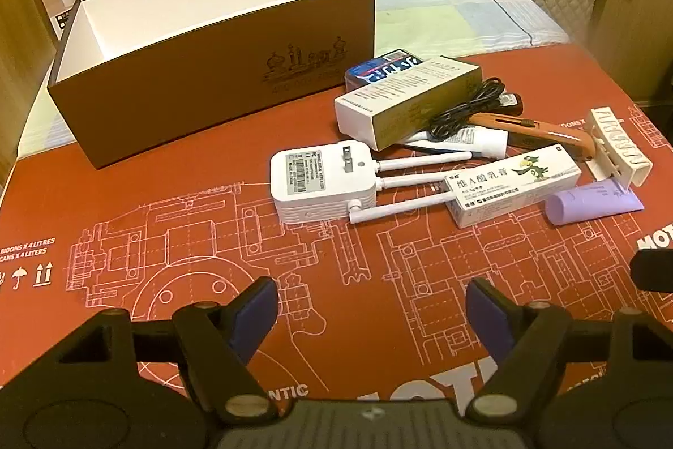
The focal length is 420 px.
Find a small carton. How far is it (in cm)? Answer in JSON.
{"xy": [487, 191], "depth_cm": 34.0}
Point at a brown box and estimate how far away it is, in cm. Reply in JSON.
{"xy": [172, 50], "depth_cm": 34.2}
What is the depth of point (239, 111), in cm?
43.4
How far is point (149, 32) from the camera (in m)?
0.532
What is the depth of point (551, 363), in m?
0.072
